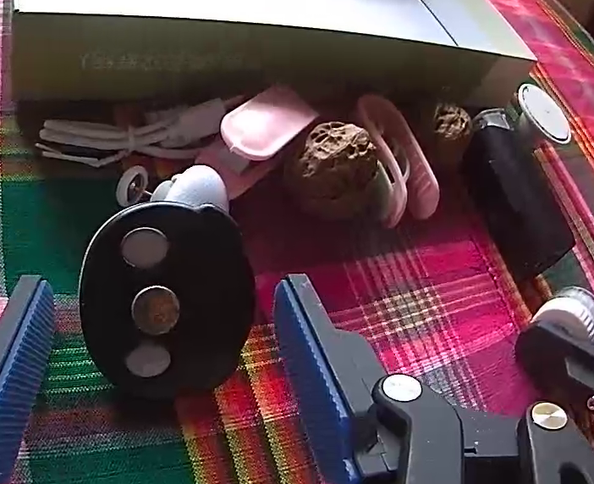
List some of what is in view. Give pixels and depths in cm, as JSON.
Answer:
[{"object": "black stapler", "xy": [519, 202], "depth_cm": 18.8}, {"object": "black oval gadget", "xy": [163, 312], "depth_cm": 10.6}, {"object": "open green box", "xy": [248, 53], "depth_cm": 16.1}]

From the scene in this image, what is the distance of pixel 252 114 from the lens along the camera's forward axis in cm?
14.7

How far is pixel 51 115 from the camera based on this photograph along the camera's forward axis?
0.147 metres

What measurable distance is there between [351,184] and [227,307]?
58mm

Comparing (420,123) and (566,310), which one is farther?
(420,123)

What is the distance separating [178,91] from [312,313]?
0.313 feet

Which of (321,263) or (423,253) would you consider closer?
(321,263)

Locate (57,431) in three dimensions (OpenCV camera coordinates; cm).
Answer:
(-5.1, 4.5, 10.5)

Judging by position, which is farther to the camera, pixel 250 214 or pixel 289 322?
pixel 250 214

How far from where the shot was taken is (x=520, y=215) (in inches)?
7.38

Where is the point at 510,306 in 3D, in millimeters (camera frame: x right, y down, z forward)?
(82, 26, 188)

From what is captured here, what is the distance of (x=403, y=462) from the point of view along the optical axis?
0.240 feet

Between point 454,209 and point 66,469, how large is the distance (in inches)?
6.39

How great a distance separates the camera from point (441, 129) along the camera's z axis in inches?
7.47

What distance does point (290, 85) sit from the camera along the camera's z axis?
0.181 m

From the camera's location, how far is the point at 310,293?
0.375 feet

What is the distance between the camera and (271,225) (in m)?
0.161

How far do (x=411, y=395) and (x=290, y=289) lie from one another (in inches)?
1.60
